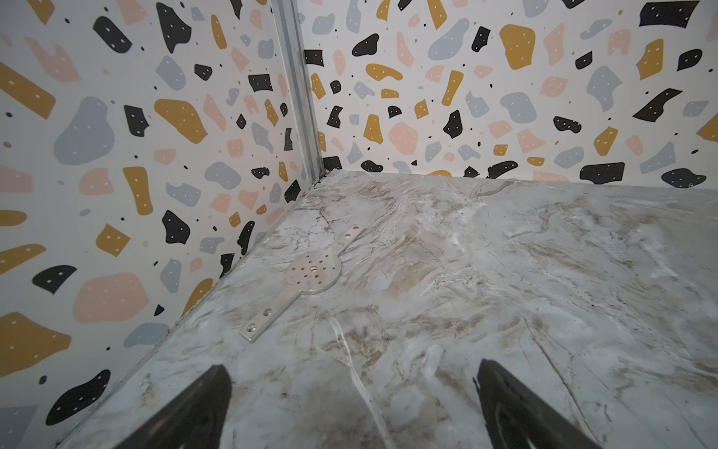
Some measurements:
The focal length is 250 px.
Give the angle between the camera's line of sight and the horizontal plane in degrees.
34°
